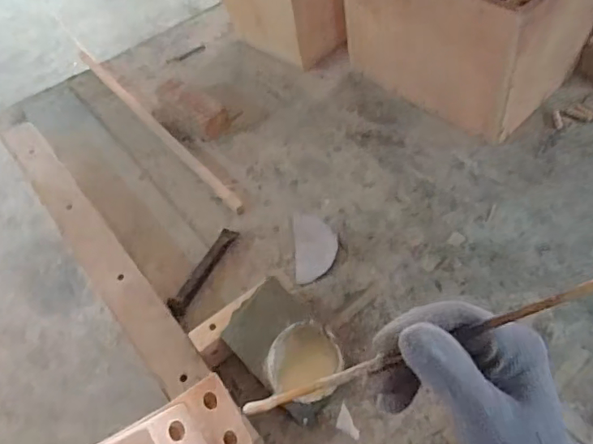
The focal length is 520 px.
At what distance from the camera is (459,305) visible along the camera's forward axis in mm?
255

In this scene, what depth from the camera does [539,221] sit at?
713 mm

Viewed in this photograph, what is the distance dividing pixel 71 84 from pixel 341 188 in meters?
0.63

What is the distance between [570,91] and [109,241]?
79.4 centimetres

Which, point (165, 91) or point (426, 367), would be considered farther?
point (165, 91)

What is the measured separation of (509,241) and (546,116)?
0.914 feet

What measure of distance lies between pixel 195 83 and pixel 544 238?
0.69 meters

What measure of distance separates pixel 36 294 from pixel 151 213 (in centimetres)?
115.8

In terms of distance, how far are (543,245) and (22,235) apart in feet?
5.84

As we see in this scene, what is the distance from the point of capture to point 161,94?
963 mm

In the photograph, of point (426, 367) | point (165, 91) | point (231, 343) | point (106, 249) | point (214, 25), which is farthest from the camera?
point (214, 25)

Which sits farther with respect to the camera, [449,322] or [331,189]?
[331,189]

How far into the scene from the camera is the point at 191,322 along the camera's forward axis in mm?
695

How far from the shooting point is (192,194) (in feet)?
2.75

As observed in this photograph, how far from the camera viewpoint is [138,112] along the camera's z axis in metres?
0.98

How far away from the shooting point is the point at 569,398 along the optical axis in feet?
4.30

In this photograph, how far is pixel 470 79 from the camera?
781 mm

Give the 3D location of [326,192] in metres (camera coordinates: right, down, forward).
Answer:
(0.047, -0.046, 0.804)

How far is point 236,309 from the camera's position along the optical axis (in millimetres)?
643

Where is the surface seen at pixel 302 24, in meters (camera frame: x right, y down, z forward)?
(0.011, -0.359, 0.932)

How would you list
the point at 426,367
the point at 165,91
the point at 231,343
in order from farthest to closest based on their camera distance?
the point at 165,91, the point at 231,343, the point at 426,367

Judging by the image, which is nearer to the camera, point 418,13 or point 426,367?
point 426,367

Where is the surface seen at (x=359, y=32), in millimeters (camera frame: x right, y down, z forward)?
(112, -337, 901)
